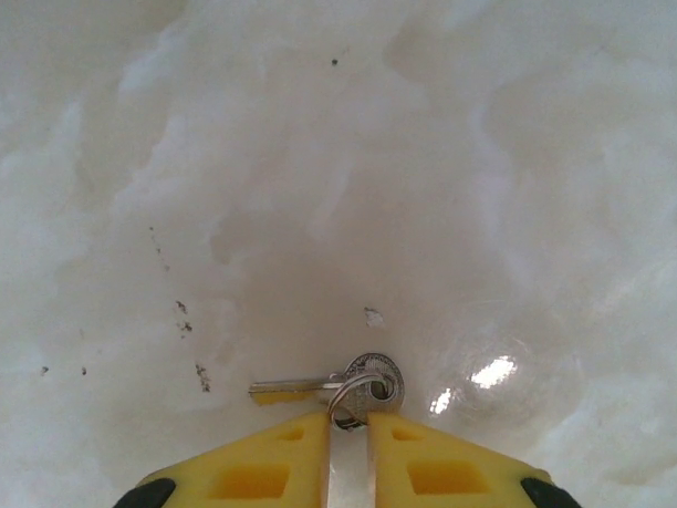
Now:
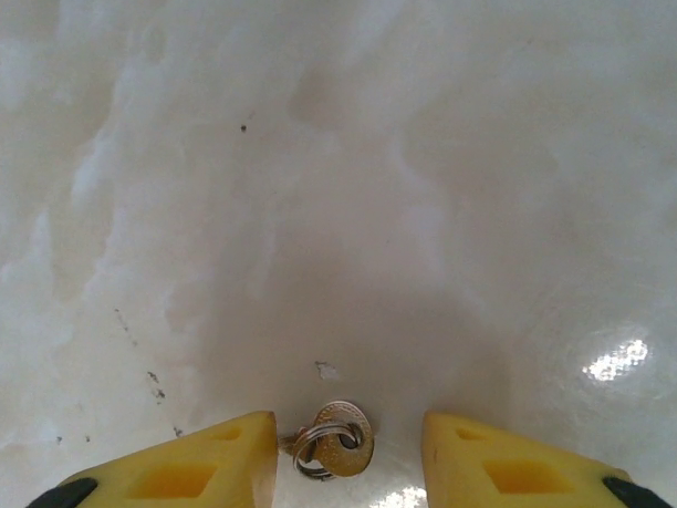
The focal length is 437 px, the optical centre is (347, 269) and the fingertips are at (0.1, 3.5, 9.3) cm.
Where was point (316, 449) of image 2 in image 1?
[347, 398]
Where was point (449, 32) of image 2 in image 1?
[540, 20]
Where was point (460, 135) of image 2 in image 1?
[533, 116]
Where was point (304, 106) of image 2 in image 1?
[399, 56]
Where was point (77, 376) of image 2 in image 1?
[85, 298]
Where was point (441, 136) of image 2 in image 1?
[517, 113]
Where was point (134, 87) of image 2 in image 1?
out of view
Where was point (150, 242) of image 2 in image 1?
[207, 161]
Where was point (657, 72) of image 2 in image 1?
out of view
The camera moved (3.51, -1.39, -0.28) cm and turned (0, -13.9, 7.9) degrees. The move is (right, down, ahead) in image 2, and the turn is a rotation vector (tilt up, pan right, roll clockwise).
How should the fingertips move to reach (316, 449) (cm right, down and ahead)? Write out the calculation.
Match in image 1: (347, 398)
Lens distortion: small
Corrected for the turn = (347, 398) rotated by (0, 13.9, -7.9) degrees = (474, 394)
Shift in x = 474 - 316 = 158 px
Pixels from centre = 474 - 347 = 127 px
Depth = (focal length * move right - pixels from centre * move ahead) / shift = (437 * 3.51 - 127 * (-0.28)) / 158 = (1533.87 - (-35.56)) / 158 = 1569.43 / 158 = 9.9 cm
Right of the camera = (x - centre x) * depth / focal length = (316 - 347) * 9.9 / 437 = -0.7 cm
Down from the camera = (y - centre y) * depth / focal length = (449 - 269) * 9.9 / 437 = 4.1 cm
From the fingertips = (right, down, depth) - fingertips = (-0.7, 4.1, 9.9) - (0.1, 3.5, 9.3) = (-0.8, 0.6, 0.6) cm
If I closed now, would that point be between the fingertips? yes
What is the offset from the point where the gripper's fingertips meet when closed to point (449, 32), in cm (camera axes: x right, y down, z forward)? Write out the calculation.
Match in image 1: (540, 20)
Lens distortion: small
Corrected for the turn = (540, 20) rotated by (0, 13.9, -7.9) degrees = (640, -51)
Shift in x = 640 - 449 = 191 px
Pixels from centre = 640 - 347 = 293 px
Depth = (focal length * move right - pixels from centre * move ahead) / shift = (437 * 3.51 - 293 * (-0.28)) / 191 = (1533.87 - (-82.04)) / 191 = 1615.91 / 191 = 8.5 cm
Right of the camera = (x - centre x) * depth / focal length = (449 - 347) * 8.5 / 437 = 2.0 cm
Down from the camera = (y - centre y) * depth / focal length = (32 - 269) * 8.5 / 437 = -4.6 cm
From the fingertips = (right, down, depth) - fingertips = (2.0, -4.6, 8.5) - (0.1, 3.5, 9.3) = (1.9, -8.1, -0.8) cm
If I closed now, would that point be between the fingertips? no
